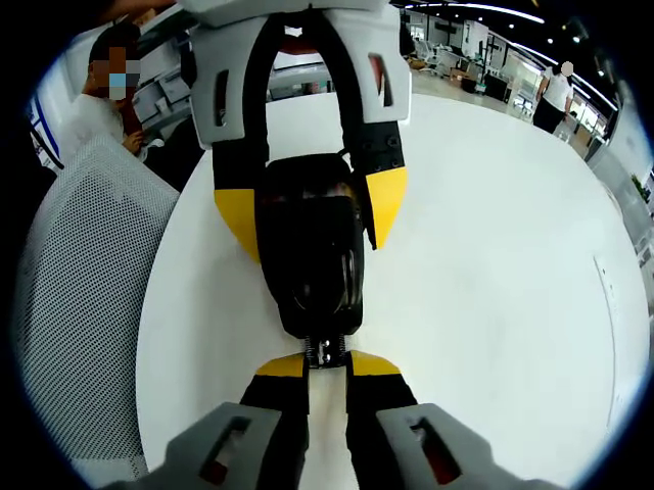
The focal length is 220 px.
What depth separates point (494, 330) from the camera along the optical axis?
0.119 metres

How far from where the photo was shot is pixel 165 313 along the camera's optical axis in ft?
0.471

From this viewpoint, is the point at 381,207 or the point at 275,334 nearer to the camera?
the point at 381,207

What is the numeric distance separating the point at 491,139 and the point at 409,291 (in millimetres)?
337

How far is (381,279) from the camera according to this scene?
0.490ft

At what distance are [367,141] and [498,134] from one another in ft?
1.317

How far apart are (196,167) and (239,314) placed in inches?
9.46

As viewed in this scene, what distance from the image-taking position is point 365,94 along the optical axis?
72 millimetres

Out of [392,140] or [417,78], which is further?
[417,78]

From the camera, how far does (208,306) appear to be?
14.6 cm

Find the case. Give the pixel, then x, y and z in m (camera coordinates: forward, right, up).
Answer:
[312,256], at (0.081, -0.007, -0.001)

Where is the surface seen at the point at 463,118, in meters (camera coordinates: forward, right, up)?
(0.295, 0.253, 0.256)

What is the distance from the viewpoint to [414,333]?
0.127m

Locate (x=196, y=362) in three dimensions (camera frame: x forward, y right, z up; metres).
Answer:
(0.123, -0.100, -0.082)

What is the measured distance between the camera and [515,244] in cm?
15.4

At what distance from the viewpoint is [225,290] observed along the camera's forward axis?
0.502ft

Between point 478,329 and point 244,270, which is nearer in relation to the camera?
point 478,329

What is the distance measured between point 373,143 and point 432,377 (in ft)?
0.455
